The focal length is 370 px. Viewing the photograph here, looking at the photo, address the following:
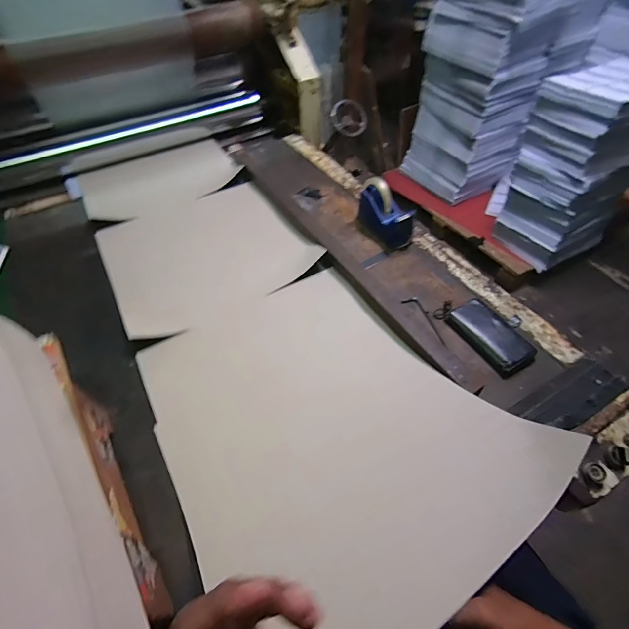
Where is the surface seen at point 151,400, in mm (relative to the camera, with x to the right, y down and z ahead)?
(-284, 151, 640)

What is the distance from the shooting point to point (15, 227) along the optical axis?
3.172 ft

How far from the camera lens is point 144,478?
0.55 meters

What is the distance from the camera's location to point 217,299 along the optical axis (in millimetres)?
795

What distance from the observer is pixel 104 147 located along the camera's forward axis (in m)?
1.26

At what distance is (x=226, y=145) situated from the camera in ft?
4.19

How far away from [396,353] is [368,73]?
2.03 metres

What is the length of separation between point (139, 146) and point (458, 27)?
156.6 cm

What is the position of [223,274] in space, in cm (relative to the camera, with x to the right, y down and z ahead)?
(-20.8, -9.2, 83.7)

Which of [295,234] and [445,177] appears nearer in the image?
[295,234]

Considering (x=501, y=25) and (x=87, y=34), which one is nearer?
(x=87, y=34)

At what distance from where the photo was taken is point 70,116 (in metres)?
1.07

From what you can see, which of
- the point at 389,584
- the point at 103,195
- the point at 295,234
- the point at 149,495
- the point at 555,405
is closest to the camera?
the point at 389,584

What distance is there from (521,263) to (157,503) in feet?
6.35

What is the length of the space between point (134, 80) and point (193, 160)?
0.858ft

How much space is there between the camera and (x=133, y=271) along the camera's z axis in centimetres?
87.4

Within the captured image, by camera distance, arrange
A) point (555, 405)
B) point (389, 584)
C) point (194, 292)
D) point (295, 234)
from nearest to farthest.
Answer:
1. point (389, 584)
2. point (555, 405)
3. point (194, 292)
4. point (295, 234)

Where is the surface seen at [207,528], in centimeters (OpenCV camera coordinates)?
(-14.8, 29.4, 50.4)

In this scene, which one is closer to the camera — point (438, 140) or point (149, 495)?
point (149, 495)

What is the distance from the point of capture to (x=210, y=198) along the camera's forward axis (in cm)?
106.5

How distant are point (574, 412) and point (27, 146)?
5.093ft

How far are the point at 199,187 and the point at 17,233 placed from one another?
48.0cm

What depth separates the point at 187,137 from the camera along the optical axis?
1.30 meters
